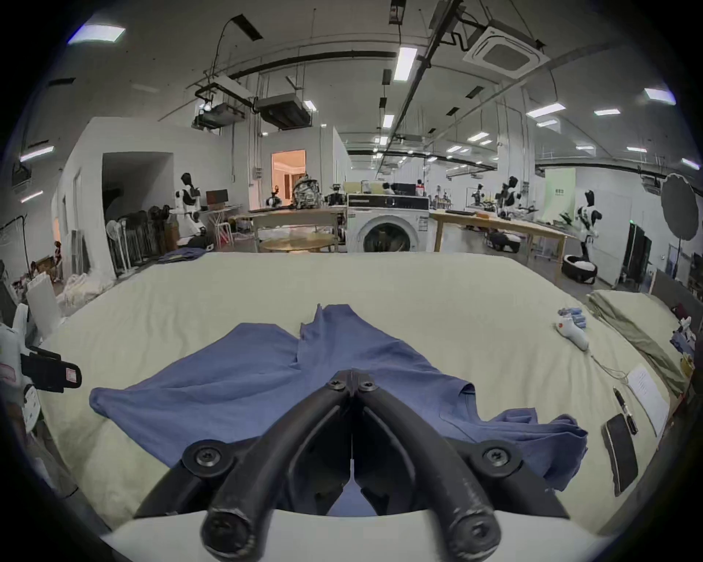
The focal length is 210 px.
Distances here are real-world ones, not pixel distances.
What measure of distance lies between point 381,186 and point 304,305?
638.7cm

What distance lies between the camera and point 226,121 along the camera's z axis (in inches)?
156.12

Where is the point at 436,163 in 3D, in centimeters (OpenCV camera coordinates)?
(328.0, -454.1, 680.1)

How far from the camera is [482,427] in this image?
7.68 inches

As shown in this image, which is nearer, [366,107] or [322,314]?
[322,314]

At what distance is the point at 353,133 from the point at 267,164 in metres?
4.094

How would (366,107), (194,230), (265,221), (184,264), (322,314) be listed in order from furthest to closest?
(366,107), (194,230), (265,221), (184,264), (322,314)

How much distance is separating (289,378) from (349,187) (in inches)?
311.10

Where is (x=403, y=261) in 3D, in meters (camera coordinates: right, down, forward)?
(0.222, -0.084, 0.864)

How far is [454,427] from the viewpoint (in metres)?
0.208

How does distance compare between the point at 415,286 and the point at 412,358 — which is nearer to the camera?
the point at 412,358

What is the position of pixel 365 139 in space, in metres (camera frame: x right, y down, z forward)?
(0.580, -5.922, 7.406)

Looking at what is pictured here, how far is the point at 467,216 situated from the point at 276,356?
1583 millimetres

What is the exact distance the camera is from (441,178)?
697.9cm

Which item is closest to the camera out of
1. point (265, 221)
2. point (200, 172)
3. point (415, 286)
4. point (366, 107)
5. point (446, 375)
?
point (446, 375)

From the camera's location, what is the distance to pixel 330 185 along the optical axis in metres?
5.877

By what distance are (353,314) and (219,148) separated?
6.805 meters

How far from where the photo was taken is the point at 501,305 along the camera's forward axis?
504 mm

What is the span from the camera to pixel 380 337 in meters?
0.385

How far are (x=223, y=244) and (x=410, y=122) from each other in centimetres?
857.7

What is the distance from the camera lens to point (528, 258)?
204.0 centimetres

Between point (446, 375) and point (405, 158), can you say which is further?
point (405, 158)

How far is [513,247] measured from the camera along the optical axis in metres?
3.303
